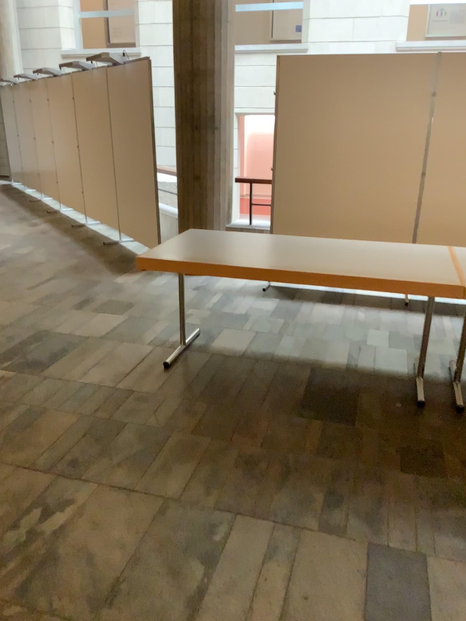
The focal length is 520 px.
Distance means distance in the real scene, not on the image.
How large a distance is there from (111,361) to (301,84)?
267cm

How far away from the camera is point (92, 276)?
4941 mm

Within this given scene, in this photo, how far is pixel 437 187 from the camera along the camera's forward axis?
4.17 meters

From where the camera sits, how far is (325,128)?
14.0 feet

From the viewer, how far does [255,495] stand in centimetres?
216

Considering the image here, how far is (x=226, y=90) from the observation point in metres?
4.56

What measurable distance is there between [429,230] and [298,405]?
7.37 feet

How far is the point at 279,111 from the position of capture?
4.31 metres

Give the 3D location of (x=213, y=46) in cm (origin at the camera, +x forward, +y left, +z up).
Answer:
(438, 17, 221)

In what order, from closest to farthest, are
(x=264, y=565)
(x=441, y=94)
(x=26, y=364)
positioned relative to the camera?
1. (x=264, y=565)
2. (x=26, y=364)
3. (x=441, y=94)

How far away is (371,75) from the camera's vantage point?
4043 millimetres

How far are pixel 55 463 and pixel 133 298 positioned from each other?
2.23 meters

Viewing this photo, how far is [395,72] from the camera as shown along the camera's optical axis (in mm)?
3992

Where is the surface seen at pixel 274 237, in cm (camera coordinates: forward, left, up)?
(342, -27, 47)

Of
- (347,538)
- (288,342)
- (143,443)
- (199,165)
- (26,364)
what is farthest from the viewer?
(199,165)

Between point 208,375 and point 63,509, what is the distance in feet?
4.16

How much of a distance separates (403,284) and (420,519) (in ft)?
3.48

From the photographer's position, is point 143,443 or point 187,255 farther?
point 187,255

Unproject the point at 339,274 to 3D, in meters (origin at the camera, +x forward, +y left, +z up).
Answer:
(2.62, -0.53, 0.17)

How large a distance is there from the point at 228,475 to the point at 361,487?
1.89 feet

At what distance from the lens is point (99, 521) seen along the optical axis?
2.01m

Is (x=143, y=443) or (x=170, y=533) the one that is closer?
(x=170, y=533)

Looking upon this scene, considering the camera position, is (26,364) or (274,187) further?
(274,187)
